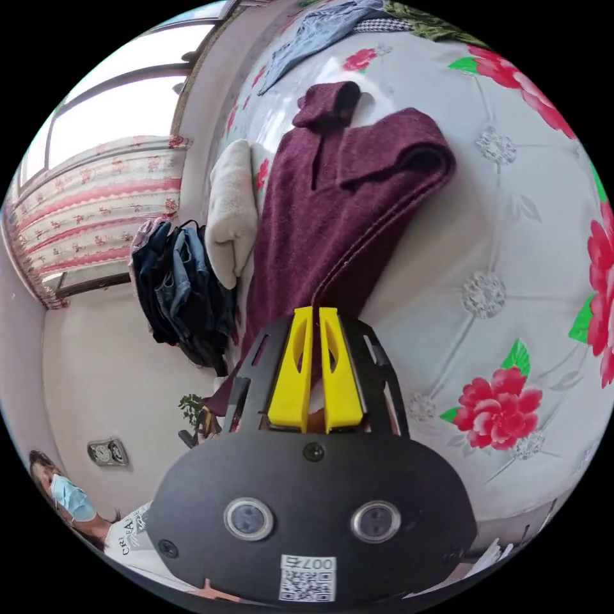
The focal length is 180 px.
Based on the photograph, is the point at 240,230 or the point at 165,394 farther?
the point at 165,394

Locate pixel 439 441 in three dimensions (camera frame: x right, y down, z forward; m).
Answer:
(0.142, 0.140, 0.131)

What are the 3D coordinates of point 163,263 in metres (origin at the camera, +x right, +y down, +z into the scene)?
(-0.430, -0.143, 0.422)

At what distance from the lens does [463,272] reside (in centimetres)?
11.0

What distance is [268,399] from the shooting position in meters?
0.066

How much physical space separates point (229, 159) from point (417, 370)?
639mm

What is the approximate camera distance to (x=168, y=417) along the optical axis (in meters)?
1.320

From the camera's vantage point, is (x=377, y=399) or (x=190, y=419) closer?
(x=377, y=399)

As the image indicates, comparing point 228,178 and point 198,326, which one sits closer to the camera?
point 228,178

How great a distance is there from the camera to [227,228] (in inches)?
14.28

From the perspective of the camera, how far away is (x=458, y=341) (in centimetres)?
12.1

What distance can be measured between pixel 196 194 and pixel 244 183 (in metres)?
1.507

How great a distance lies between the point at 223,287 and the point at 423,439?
68.6 centimetres

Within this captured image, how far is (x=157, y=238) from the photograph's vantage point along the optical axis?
42.5 centimetres

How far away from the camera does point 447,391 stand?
0.424ft

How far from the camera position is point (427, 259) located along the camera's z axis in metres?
0.134

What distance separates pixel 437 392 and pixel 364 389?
133mm

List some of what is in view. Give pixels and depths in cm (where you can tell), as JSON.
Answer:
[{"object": "maroon sweater", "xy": [332, 211]}, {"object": "cream folded garment", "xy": [231, 214], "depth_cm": 34.8}]
